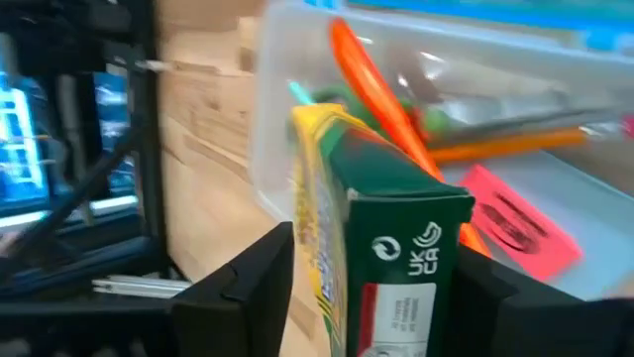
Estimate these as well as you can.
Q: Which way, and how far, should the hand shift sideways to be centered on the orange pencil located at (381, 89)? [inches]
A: Right by 0.7in.
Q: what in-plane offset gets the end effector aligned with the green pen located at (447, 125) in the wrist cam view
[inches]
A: Right by 1.8in / up by 1.1in.
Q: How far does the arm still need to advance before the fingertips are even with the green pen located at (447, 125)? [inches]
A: 1.9in.
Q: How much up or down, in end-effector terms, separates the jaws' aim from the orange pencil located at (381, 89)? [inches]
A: Up by 1.7in.
